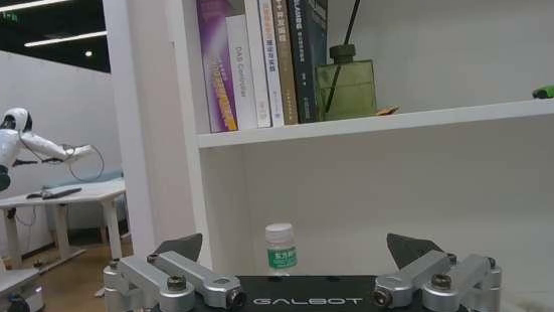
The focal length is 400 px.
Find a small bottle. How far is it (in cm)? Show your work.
Position in the image: (279, 235)
Edge pixels: (268, 250), (295, 248)
Size in pixels = sqrt((295 - 268)**2 + (250 - 248)**2) = 27 px
Real size ~ 3.8 cm
Distance from the camera = focal length * real size / size in pixels = 400 * 3.8 / 27 = 56.3 cm
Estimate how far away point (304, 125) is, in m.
0.518
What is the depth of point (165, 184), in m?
0.823
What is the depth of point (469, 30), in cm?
69.6
